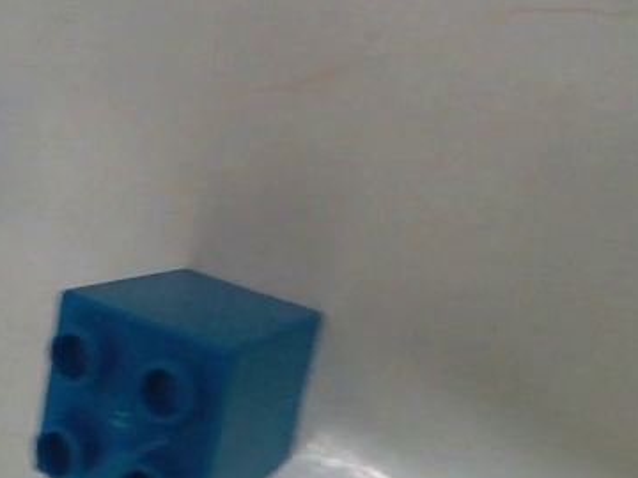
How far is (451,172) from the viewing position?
0.402ft

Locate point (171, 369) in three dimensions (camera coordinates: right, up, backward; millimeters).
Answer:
(-21, -18, -96)

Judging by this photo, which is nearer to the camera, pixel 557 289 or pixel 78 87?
pixel 557 289

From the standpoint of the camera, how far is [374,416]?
0.13 m

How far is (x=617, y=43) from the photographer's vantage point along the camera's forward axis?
0.11m

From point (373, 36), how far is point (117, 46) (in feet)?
0.18

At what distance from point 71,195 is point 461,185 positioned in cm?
8.3

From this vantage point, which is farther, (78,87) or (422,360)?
(78,87)

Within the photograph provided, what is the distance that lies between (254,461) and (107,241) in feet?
0.20

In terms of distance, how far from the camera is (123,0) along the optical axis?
143 millimetres

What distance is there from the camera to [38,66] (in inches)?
5.96

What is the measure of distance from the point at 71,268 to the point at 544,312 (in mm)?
98

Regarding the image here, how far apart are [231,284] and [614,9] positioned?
0.08 m

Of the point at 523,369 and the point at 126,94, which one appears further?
the point at 126,94

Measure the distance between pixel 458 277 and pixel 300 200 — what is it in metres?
0.03

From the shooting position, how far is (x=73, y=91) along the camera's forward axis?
0.488ft

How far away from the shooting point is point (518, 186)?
0.12m

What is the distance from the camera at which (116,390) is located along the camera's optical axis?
0.10 m

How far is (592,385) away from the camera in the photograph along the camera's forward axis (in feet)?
0.38

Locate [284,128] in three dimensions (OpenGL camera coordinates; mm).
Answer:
(-7, 21, -133)

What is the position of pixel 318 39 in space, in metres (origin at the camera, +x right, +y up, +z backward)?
(0.000, 0.036, -0.129)
